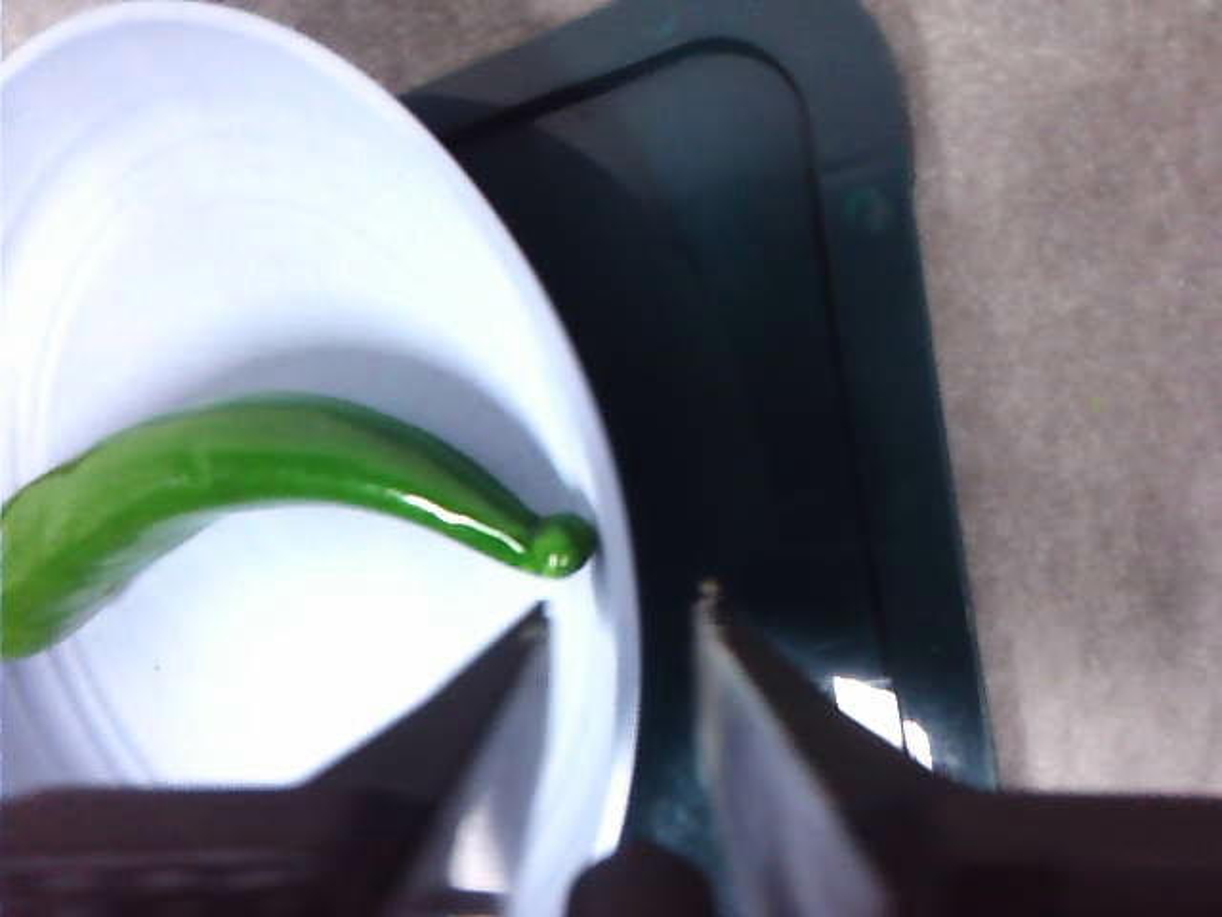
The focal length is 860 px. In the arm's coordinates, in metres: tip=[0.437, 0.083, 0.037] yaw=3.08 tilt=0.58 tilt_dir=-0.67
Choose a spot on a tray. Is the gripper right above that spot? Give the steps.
Tray: at (802, 287)
Going straight down, the gripper lands at: (625, 622)
Error right in the picture: about 0.024 m
Error up in the picture: about 0.053 m
Picture right, in the arm's axes = (cos(yaw), sin(yaw)) = (cos(3.08), sin(3.08)) = (-0.998, 0.062)
Picture up, in the arm's axes = (-sin(yaw), cos(yaw)) = (-0.062, -0.998)
Move = error right * picture right + error up * picture up = 0.024 * (-0.998, 0.062) + 0.053 * (-0.062, -0.998) = (-0.027, -0.051) m
New position = tip + move = (0.437, 0.083) + (-0.027, -0.051) = (0.410, 0.032) m
Length of the move = sqrt((-0.027)^2 + (-0.051)^2) = 0.058 m
Lined up (within 0.02 m)? 0.058 >= 0.02, so no
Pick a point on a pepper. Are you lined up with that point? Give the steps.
Pepper: at (251, 480)
Going straight down, the gripper lands at: (625, 622)
Error right in the picture: about -0.059 m
Error up in the picture: about 0.021 m
Picture right, in the arm's axes = (cos(yaw), sin(yaw)) = (cos(3.08), sin(3.08)) = (-0.998, 0.062)
Picture up, in the arm's axes = (-sin(yaw), cos(yaw)) = (-0.062, -0.998)
Move = error right * picture right + error up * picture up = -0.059 * (-0.998, 0.062) + 0.021 * (-0.062, -0.998) = (0.058, -0.025) m
New position = tip + move = (0.437, 0.083) + (0.058, -0.025) = (0.495, 0.058) m
Length of the move = sqrt(0.058^2 + (-0.025)^2) = 0.063 m
Lined up (within 0.02 m)? 0.063 >= 0.02, so no
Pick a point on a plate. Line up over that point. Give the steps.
Plate: at (231, 191)
Going straight down, the gripper lands at: (625, 622)
Error right in the picture: about -0.077 m
Error up in the picture: about 0.072 m
Picture right, in the arm's axes = (cos(yaw), sin(yaw)) = (cos(3.08), sin(3.08)) = (-0.998, 0.062)
Picture up, in the arm's axes = (-sin(yaw), cos(yaw)) = (-0.062, -0.998)
Move = error right * picture right + error up * picture up = -0.077 * (-0.998, 0.062) + 0.072 * (-0.062, -0.998) = (0.072, -0.077) m
New position = tip + move = (0.437, 0.083) + (0.072, -0.077) = (0.509, 0.006) m
Length of the move = sqrt(0.072^2 + (-0.077)^2) = 0.105 m
Already lined up (within 0.02 m)? 0.105 >= 0.02, so no
